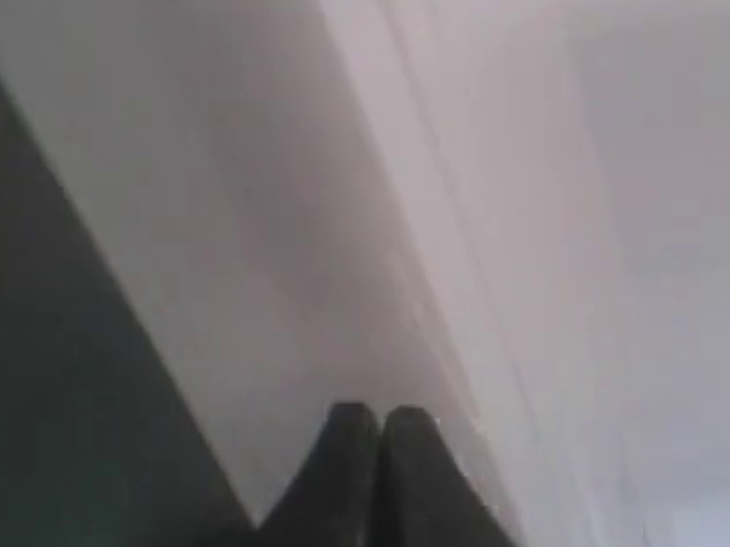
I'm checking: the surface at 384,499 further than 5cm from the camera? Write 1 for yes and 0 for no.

1

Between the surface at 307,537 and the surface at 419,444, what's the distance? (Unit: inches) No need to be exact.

1in

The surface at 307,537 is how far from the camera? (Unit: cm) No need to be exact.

8cm

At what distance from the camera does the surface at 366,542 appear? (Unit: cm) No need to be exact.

9cm

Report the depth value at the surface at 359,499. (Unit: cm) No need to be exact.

9cm

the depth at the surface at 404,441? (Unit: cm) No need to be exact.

11cm

